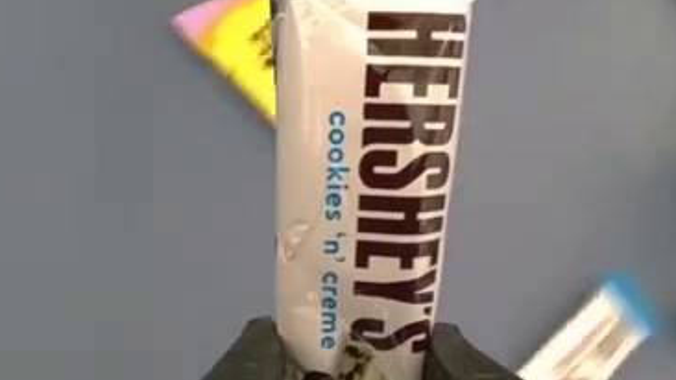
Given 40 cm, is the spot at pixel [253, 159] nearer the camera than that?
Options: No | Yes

Yes

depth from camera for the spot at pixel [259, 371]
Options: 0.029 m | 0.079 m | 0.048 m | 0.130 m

0.079 m

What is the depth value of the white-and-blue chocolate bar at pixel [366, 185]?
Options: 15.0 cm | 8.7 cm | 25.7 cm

8.7 cm

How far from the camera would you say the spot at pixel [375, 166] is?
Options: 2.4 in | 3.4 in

3.4 in

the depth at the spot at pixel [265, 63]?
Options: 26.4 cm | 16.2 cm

26.4 cm

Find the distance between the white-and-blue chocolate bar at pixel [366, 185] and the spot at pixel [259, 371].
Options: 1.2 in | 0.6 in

1.2 in

